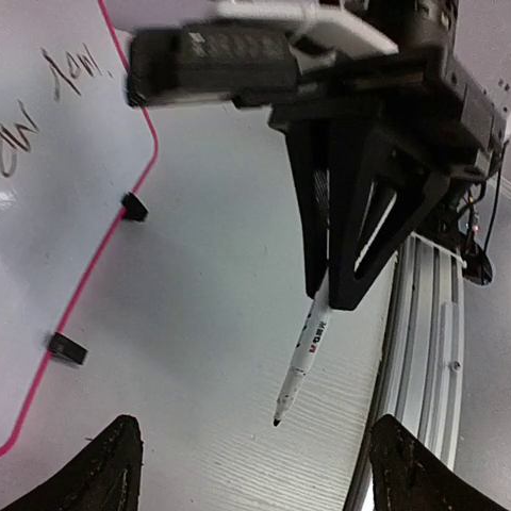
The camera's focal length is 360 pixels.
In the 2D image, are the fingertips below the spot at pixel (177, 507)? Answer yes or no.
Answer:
no
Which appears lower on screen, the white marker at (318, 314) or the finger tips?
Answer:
the finger tips
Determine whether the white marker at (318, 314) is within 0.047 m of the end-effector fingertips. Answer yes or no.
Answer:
no
